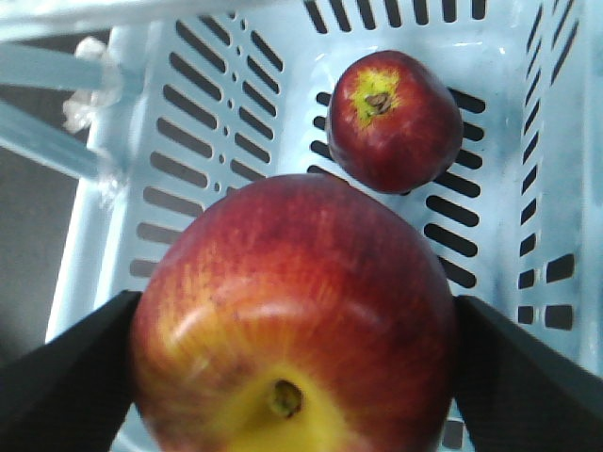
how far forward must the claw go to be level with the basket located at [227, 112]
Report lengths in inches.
6.6 inches
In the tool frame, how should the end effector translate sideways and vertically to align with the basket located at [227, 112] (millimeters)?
Left: 43 millimeters, then up: 27 millimeters
